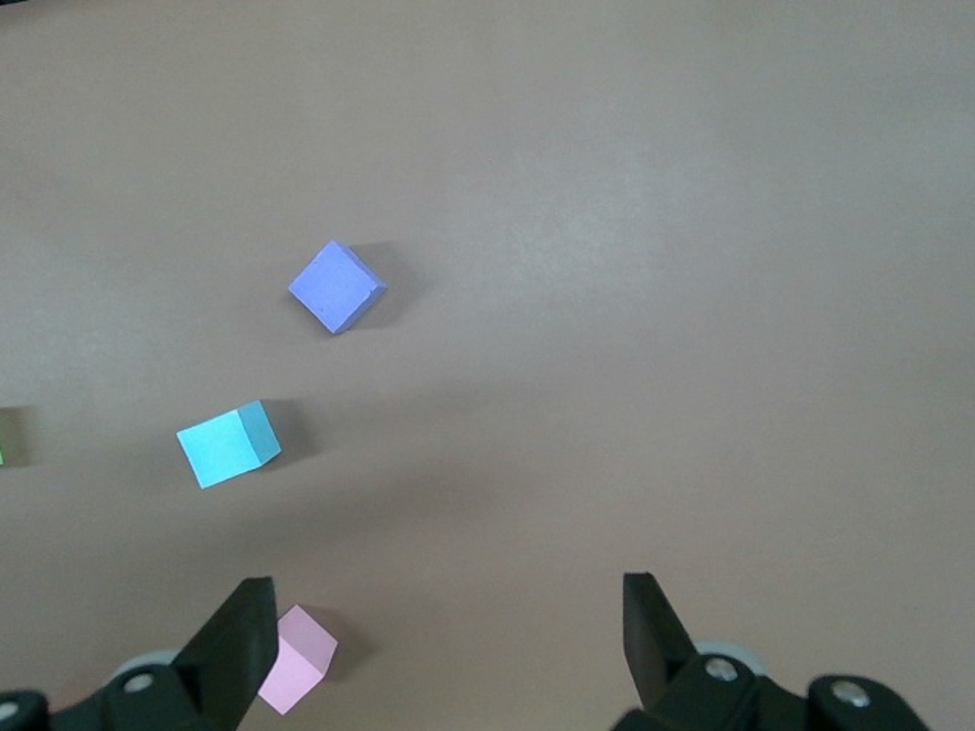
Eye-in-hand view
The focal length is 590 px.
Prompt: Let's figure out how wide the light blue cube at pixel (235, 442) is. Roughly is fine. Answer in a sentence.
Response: I'd put it at 6 centimetres.

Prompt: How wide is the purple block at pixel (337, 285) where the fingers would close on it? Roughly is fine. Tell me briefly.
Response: Looks like 6 centimetres.

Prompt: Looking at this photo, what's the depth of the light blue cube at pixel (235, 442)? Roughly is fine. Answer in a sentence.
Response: The camera is 54 centimetres from the light blue cube at pixel (235, 442).

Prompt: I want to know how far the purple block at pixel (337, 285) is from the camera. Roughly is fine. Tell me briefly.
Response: Roughly 54 centimetres from the viewpoint.

